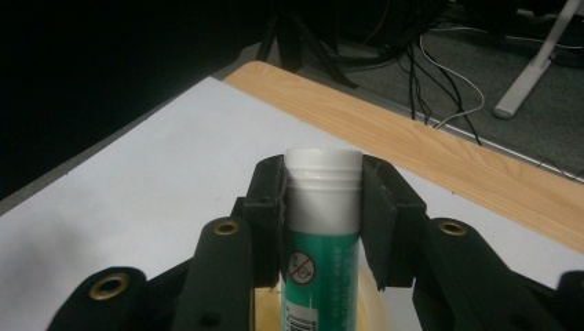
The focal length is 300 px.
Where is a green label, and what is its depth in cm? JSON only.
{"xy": [318, 299], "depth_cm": 8.7}
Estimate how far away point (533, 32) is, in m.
1.416
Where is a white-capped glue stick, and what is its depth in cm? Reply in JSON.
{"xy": [322, 186], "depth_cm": 8.9}
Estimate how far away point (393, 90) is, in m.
1.376
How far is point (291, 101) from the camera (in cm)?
45.6
